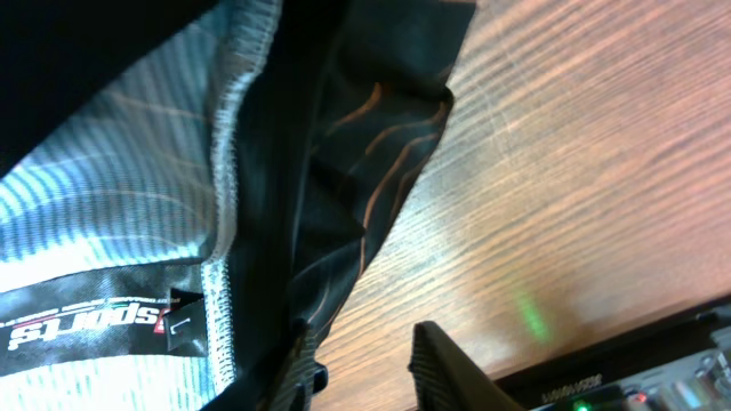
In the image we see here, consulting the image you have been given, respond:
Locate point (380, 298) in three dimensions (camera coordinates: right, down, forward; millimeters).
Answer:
(9, 45, 175)

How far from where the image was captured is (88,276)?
108 mm

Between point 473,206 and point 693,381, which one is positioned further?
point 693,381

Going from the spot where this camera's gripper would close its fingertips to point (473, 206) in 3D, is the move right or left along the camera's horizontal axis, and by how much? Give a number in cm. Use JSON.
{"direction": "right", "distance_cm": 4.2}

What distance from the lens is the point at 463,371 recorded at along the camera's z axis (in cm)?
6.5

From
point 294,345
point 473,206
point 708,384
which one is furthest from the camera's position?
point 708,384

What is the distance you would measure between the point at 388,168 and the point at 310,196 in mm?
25

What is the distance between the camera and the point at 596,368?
10.79 inches

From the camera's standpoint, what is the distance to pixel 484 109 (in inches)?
4.34

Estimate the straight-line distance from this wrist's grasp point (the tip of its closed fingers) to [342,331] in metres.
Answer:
0.102

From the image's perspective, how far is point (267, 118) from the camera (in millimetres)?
88

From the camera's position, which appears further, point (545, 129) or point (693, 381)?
point (693, 381)

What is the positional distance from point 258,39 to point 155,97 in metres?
0.027

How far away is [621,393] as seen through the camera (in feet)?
0.885

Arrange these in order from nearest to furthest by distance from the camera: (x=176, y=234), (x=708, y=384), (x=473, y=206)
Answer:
(x=176, y=234) → (x=473, y=206) → (x=708, y=384)

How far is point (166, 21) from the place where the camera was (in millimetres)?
74

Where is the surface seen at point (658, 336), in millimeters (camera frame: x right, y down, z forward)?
(218, 97, 269)

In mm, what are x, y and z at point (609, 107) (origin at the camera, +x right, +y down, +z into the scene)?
(80, -31, 119)

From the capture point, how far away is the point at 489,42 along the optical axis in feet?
0.314

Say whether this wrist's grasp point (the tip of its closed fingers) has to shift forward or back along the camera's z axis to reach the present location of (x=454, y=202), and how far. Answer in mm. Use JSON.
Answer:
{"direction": "forward", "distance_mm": 42}

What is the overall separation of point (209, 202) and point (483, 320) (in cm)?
17.3

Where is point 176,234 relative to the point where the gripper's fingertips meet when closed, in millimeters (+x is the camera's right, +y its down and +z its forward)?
(-52, -26, 8)

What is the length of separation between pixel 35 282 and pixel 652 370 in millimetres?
351

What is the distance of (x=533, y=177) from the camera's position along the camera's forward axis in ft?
0.446

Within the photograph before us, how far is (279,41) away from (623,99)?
10.8cm

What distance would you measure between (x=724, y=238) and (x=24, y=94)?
0.963 ft

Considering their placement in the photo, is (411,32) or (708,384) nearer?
(411,32)
